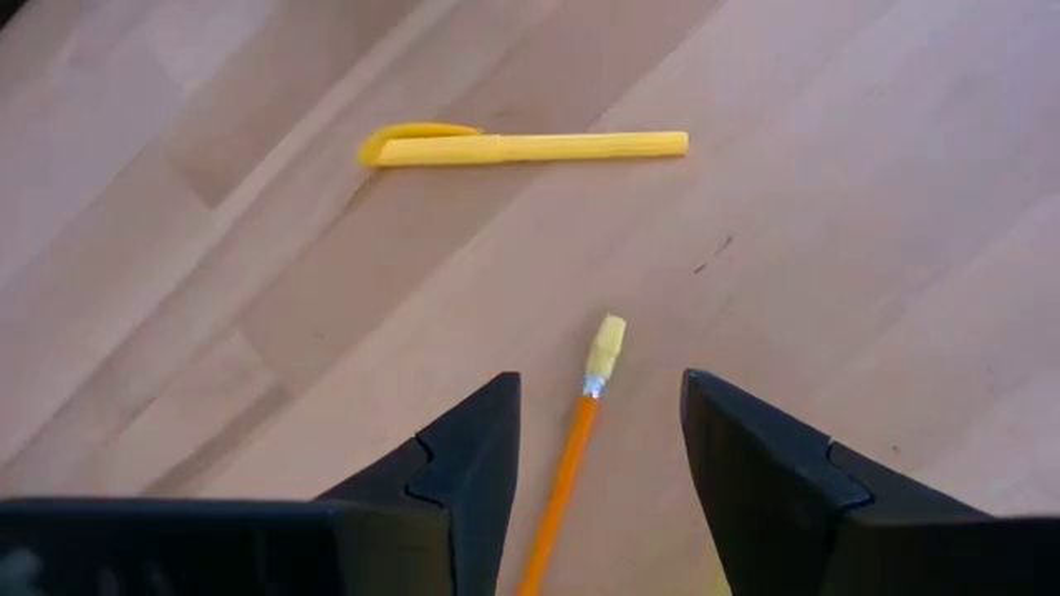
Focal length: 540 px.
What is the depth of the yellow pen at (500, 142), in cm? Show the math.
Real size ~ 13.9 cm
Edge pixels: (361, 145), (687, 138)
Apparent size = sqrt((687 - 361)**2 + (145 - 138)**2) = 326 px
Distance from the camera = focal length * real size / apparent size = 540 * 13.9 / 326 = 23.0 cm
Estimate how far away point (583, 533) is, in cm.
22.4
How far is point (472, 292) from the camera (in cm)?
23.2
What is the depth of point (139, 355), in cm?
25.1
